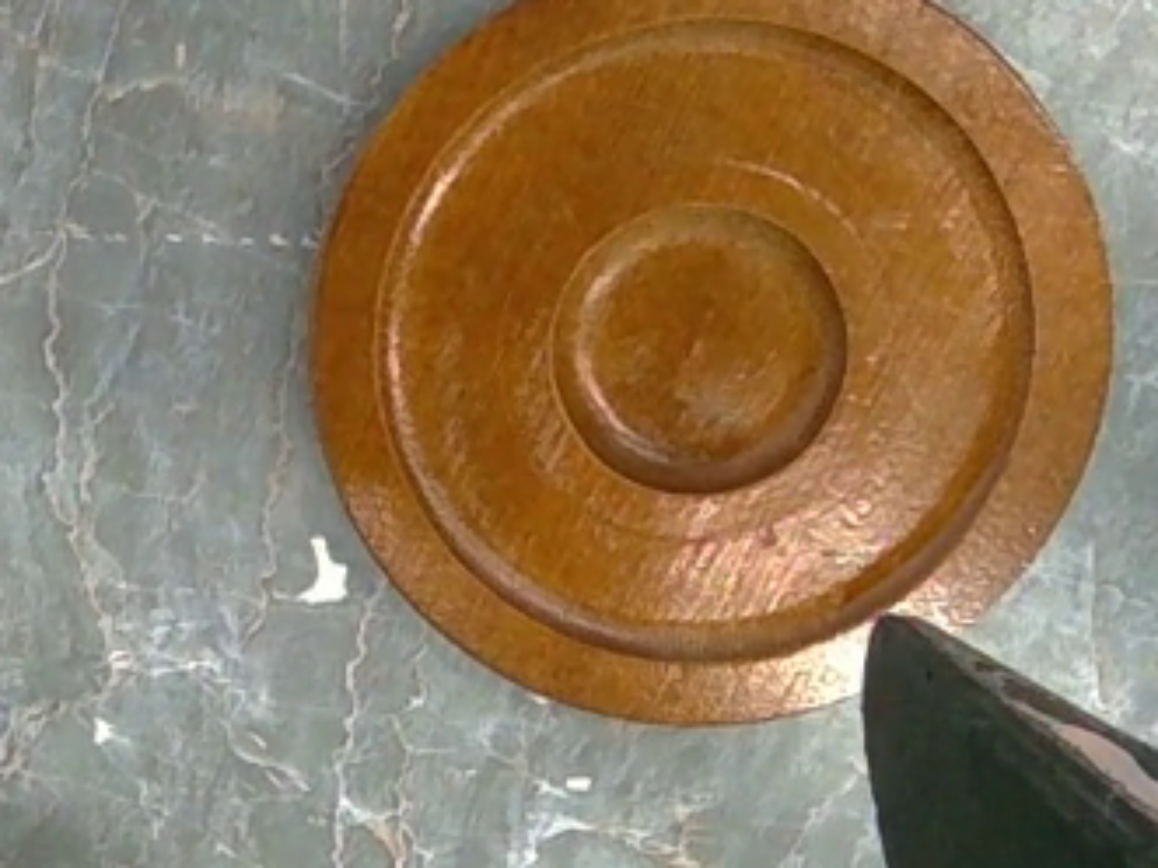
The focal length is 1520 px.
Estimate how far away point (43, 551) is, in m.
0.236
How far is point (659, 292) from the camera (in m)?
0.211
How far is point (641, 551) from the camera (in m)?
0.219
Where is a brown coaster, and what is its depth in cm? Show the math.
Location: (708, 313)
Edges: (369, 544), (1046, 123)
Apparent size = √((1046 − 369)² + (544 − 123)²) = 797 px
Actual size ≈ 10.7 cm
Distance from the camera = focal length × actual size ÷ apparent size = 1520 × 10.7 ÷ 797 = 20.4 cm
